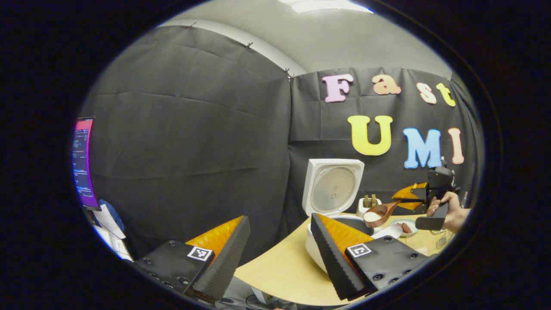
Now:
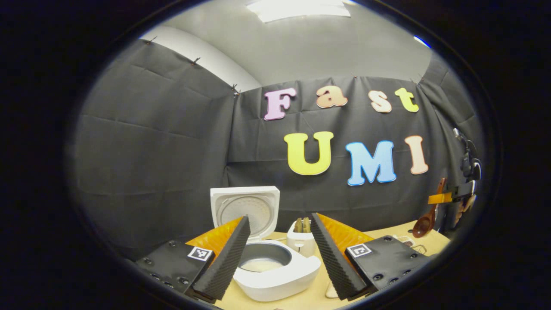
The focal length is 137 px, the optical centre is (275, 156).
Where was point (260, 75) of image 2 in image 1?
[303, 61]
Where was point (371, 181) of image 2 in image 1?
[423, 165]
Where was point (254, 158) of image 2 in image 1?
[318, 138]
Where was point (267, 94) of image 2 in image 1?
[324, 79]
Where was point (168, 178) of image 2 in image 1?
[234, 155]
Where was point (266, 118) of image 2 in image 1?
[327, 100]
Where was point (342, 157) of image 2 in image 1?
[400, 141]
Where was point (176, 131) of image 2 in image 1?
[242, 108]
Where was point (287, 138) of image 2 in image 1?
[350, 119]
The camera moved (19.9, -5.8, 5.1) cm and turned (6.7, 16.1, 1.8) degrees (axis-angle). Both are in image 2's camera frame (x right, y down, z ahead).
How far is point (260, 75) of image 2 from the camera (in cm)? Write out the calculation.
Match in image 1: (303, 61)
Lens distortion: too large to triangulate
Estimated depth: about 263.0 cm
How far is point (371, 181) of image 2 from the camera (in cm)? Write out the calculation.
Match in image 1: (423, 165)
Lens distortion: too large to triangulate
Estimated depth: about 70.8 cm
